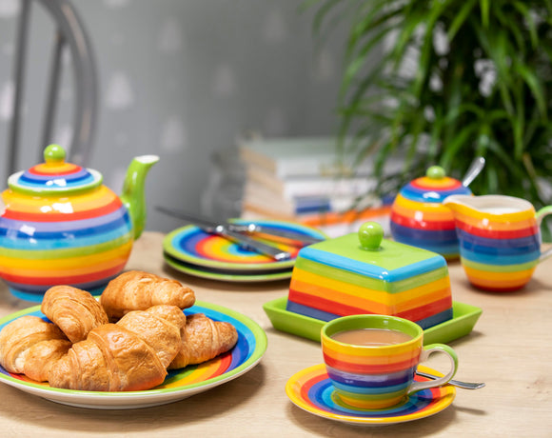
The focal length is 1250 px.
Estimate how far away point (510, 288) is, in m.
1.45
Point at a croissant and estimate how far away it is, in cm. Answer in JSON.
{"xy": [122, 353], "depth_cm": 108.4}
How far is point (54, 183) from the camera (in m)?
1.38
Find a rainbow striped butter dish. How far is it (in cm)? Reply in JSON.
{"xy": [370, 279], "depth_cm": 122.8}
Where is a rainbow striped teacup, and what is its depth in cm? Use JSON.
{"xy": [377, 361], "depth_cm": 105.1}
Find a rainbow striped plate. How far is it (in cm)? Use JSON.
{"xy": [331, 408], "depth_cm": 107.8}
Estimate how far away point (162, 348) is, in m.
1.11
